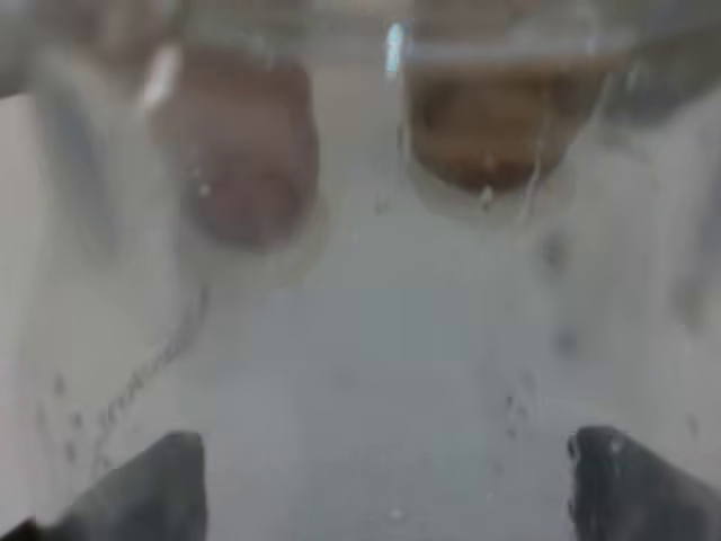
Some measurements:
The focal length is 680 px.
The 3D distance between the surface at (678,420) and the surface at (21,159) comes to 22 cm.
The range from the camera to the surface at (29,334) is 18 cm.
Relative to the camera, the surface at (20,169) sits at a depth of 23 cm.
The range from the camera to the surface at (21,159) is 24 cm.
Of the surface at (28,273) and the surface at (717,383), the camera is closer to the surface at (717,383).
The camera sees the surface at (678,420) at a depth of 16 cm.
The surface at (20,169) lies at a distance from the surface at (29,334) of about 8 cm.
